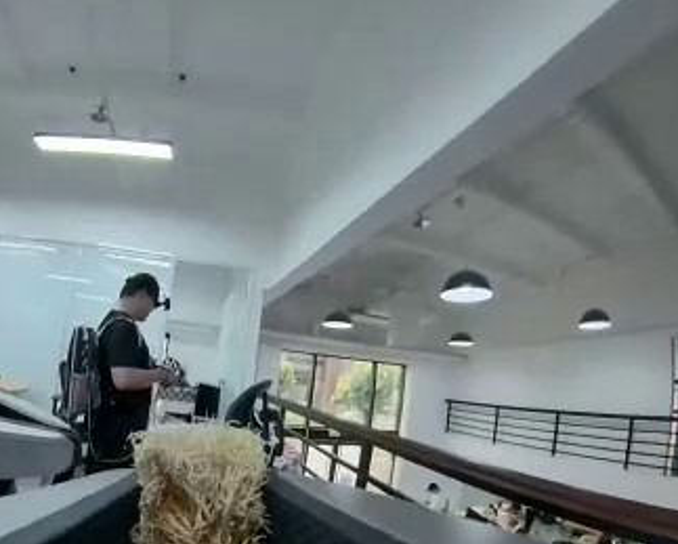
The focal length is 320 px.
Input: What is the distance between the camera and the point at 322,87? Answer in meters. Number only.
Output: 2.77
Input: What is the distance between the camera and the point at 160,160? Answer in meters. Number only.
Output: 3.30
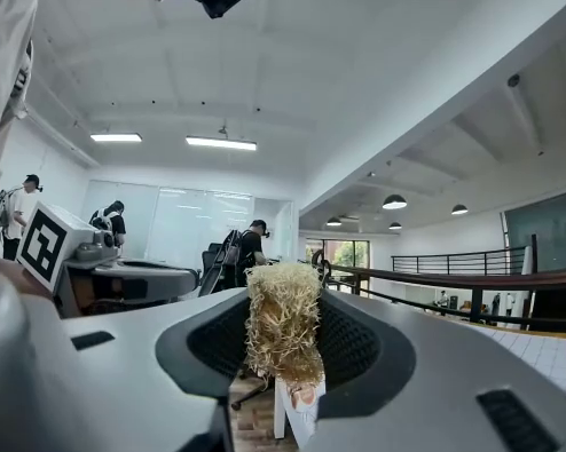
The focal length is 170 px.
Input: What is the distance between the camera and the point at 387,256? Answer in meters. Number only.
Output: 7.96
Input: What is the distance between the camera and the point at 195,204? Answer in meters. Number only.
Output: 3.58
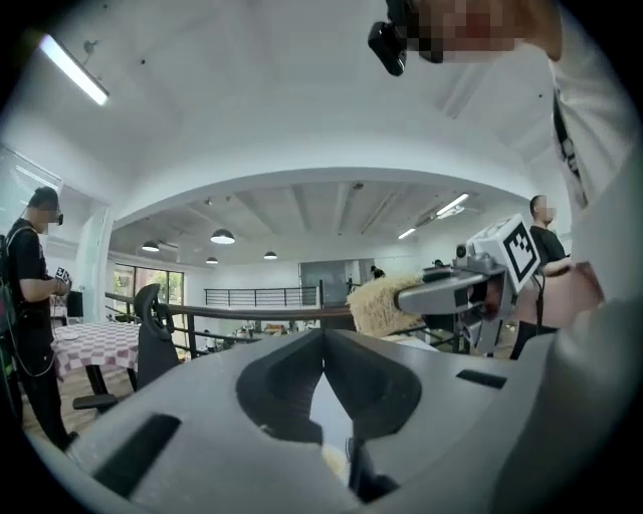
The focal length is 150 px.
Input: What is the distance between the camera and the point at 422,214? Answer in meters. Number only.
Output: 5.09
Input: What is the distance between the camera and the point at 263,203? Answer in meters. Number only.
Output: 4.51
